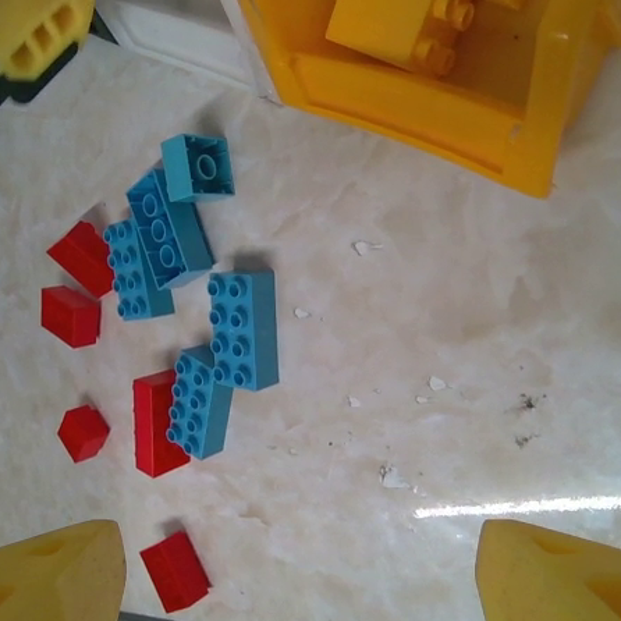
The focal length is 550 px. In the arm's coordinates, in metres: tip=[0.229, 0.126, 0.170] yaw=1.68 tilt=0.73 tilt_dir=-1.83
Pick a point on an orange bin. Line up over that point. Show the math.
Orange bin: at (369, 75)
Spot straight below the gripper: (560, 364)
Offset right in the image ≈ -0.063 m
Offset up in the image ≈ 0.106 m
Image right, in the arm's axes = (cos(yaw), sin(yaw)) = (cos(1.68), sin(1.68)) = (-0.109, 0.994)
Image up, in the arm's axes = (-sin(yaw), cos(yaw)) = (-0.994, -0.109)
Move = offset right × image right + offset up × image up = -0.063 × (-0.109, 0.994) + 0.106 × (-0.994, -0.109) = (-0.098, -0.074) m
Goal = tip + move = (0.229, 0.126) + (-0.098, -0.074) = (0.131, 0.052) m
Distance to move = √((-0.098)² + (-0.074)²) = 0.123 m
Lined up already (within 0.02 m)? 0.123 ≥ 0.02, so no
